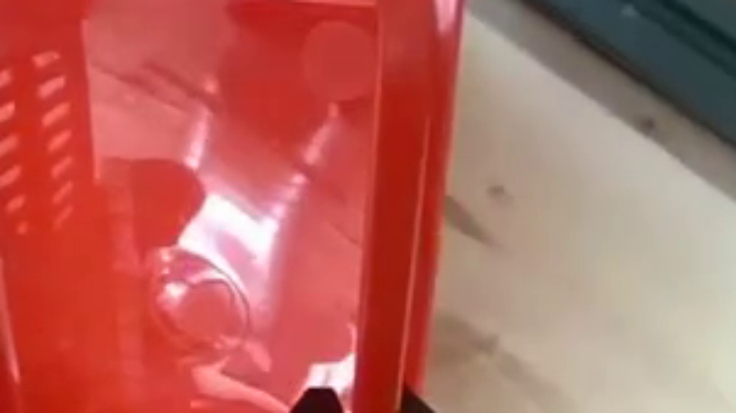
Compute the depth of point (x=636, y=172) in camera coordinates. (in centimeters) Roughly is fine. Don't use digits.
Answer:
nineteen centimetres
How far away does point (x=595, y=52) sit from the point where this was shot in centimeters? Roughly is fine. Don't use digits.
Answer:
nineteen centimetres
How far is point (x=568, y=382) from where the picture was taken in centimeters? Roughly is fine. Don't use digits.
Answer:
twenty centimetres
